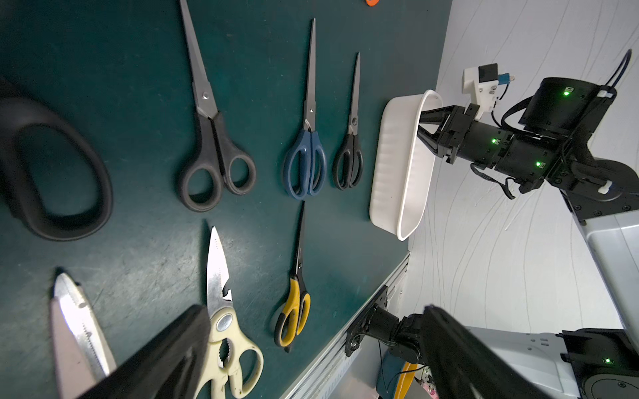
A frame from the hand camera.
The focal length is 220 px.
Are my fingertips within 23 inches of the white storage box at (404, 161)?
Yes
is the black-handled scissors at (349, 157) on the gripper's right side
Yes
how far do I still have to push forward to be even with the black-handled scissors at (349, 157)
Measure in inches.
9.3
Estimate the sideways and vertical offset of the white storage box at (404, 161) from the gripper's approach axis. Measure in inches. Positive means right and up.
5.4, -1.1
